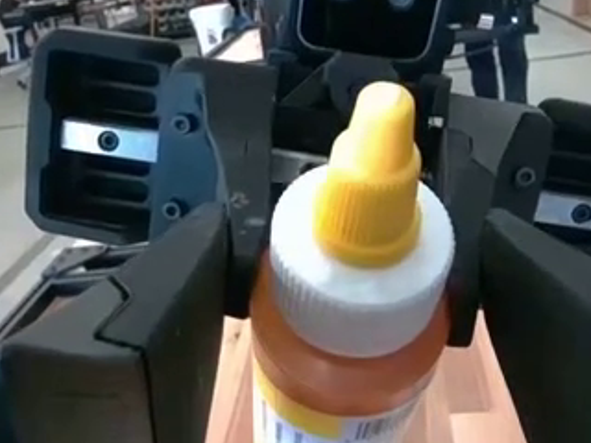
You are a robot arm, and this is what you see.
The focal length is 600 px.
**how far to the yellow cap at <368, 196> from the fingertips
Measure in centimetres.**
3.2 centimetres

